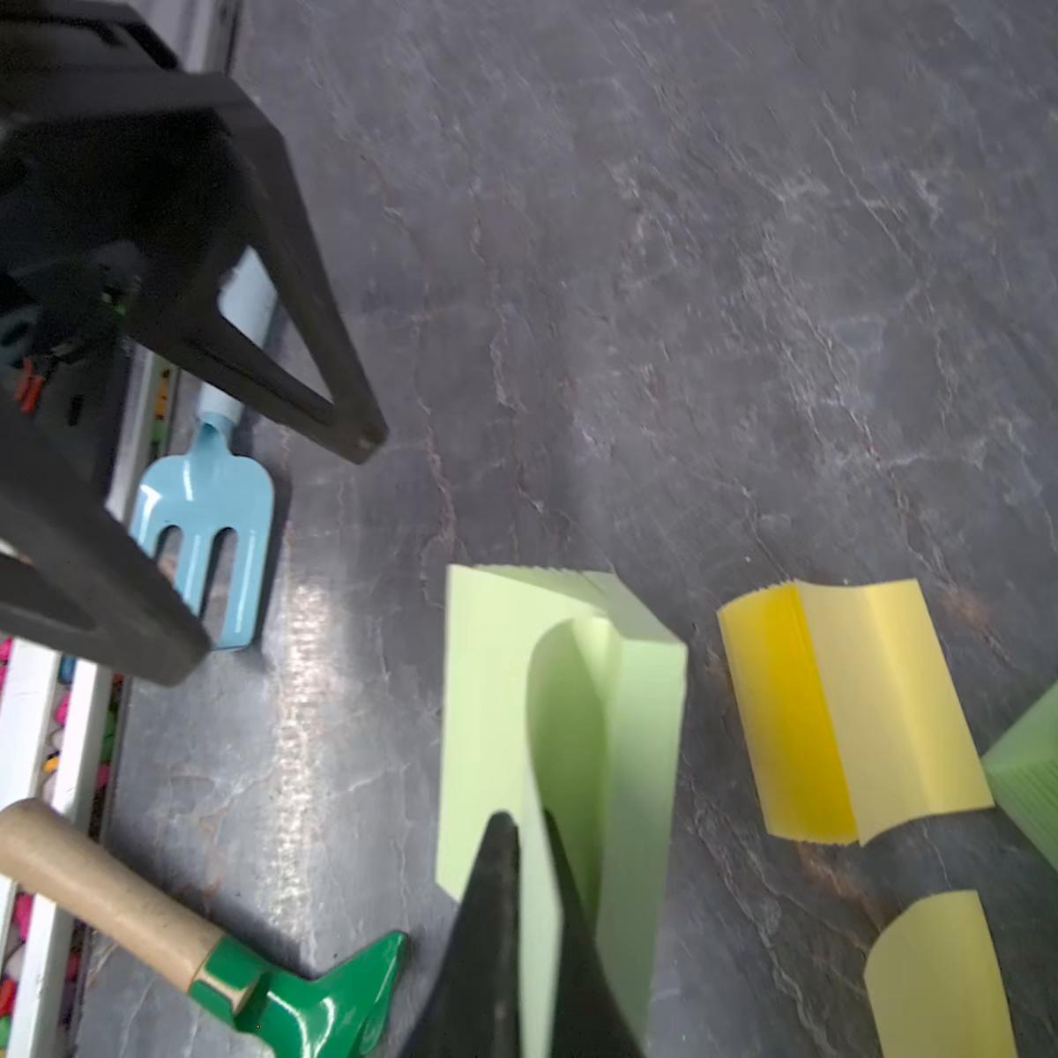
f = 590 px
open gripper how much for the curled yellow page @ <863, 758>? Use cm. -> 8.0
